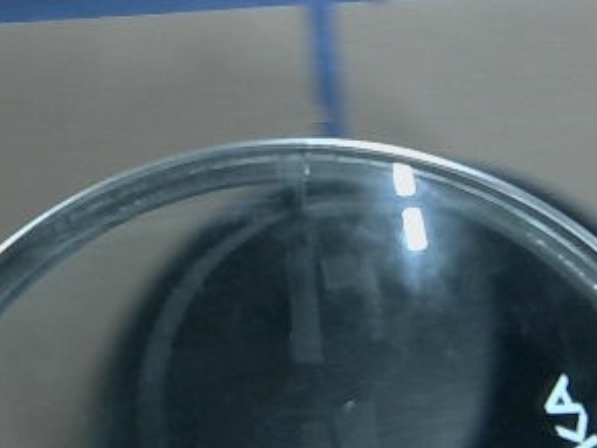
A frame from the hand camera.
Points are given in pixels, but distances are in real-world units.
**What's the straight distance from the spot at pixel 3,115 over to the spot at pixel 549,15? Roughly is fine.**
About 0.20 m apart.

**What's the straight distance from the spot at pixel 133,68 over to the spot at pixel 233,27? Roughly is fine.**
About 0.04 m apart.

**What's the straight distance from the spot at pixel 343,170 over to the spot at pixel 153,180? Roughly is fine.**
About 0.05 m apart.

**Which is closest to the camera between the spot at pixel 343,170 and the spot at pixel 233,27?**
Going with the spot at pixel 343,170.

